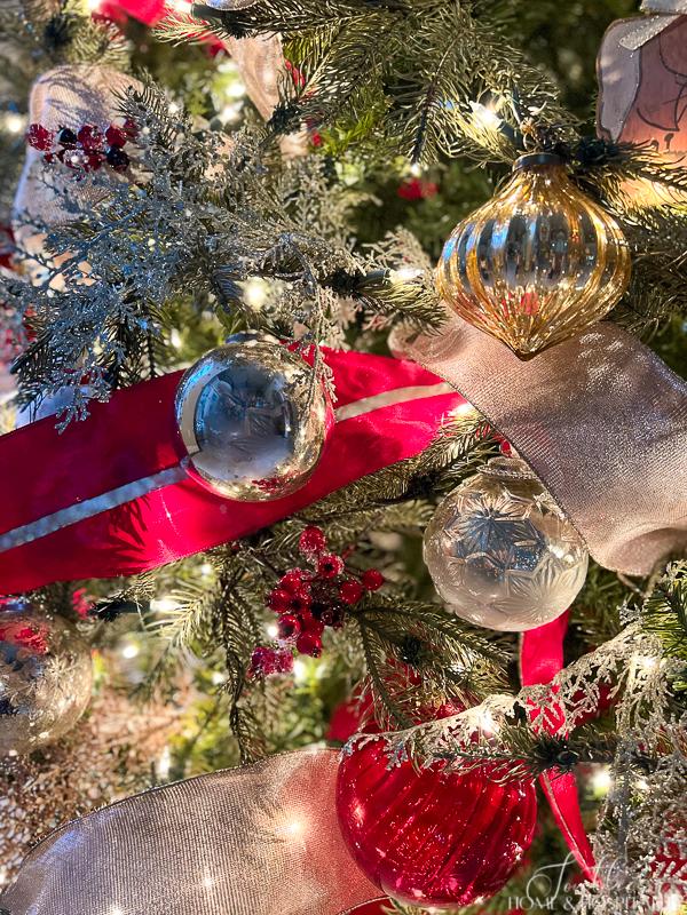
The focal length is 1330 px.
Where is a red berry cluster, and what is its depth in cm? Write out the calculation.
Location: (314, 598)
Endpoints: (254, 674), (342, 557)
Size in the image = √((342 - 254)² + (674 - 557)²) = 146 px
True size ≈ 7.7 cm
Depth = focal length · true size / size in the image = 1330 · 7.7 / 146 = 70.1 cm
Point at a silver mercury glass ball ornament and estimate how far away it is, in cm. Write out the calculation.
Location: (504, 549)
Endpoints: (472, 478), (538, 625)
Size in the image = √((538 - 472)² + (625 - 478)²) = 161 px
True size ≈ 7.9 cm
Depth = focal length · true size / size in the image = 1330 · 7.9 / 161 = 65.3 cm
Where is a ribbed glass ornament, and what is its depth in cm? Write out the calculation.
Location: (433, 827)
Endpoints: (337, 802), (524, 850)
Size in the image = √((524 - 337)² + (850 - 802)²) = 193 px
True size ≈ 9.5 cm
Depth = focal length · true size / size in the image = 1330 · 9.5 / 193 = 65.5 cm
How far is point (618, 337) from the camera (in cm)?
63.3
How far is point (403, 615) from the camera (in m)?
0.716
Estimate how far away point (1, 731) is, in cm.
73.1
